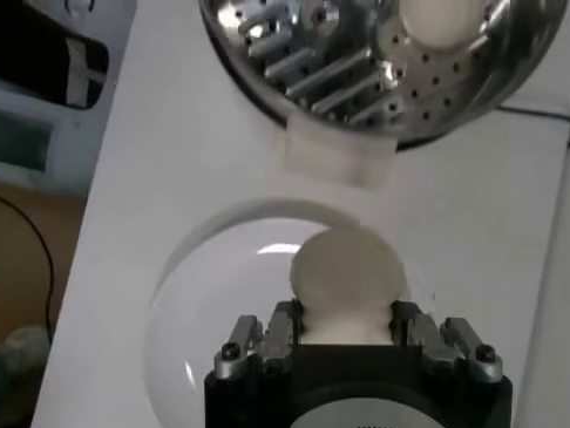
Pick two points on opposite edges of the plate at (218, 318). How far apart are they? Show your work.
Actual size ~ 24.7 cm
Edges: (152, 401), (274, 218)
Apparent size = sqrt((274 - 152)**2 + (401 - 218)**2) = 220 px
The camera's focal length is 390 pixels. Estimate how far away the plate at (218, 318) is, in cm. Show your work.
Distance from the camera = focal length * actual size / apparent size = 390 * 24.7 / 220 = 43.8 cm
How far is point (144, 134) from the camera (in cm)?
45.8
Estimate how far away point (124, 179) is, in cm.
45.4
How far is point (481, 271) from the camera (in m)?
0.51
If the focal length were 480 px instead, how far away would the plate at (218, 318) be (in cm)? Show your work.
Distance from the camera = focal length * actual size / apparent size = 480 * 24.7 / 220 = 53.9 cm
